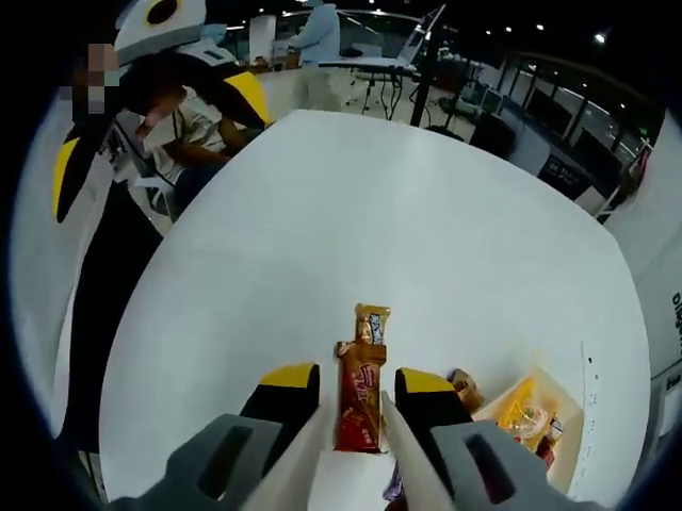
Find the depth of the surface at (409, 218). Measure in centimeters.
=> Around 25 centimeters.
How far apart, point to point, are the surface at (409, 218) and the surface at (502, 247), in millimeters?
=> Around 133 millimeters.
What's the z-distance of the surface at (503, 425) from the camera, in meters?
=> Around 0.12 meters.
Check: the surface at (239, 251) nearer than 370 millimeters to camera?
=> Yep.
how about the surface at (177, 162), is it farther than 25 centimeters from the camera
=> Yep.
